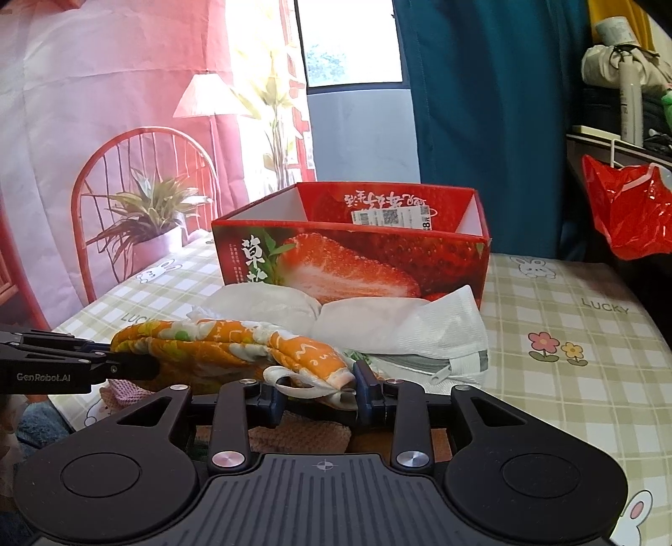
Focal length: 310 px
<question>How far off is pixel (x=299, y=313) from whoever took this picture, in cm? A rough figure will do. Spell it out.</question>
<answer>twenty-nine centimetres</answer>
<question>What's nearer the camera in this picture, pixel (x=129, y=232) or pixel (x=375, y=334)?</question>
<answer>pixel (x=375, y=334)</answer>
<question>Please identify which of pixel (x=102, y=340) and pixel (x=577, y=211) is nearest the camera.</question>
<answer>pixel (x=102, y=340)</answer>
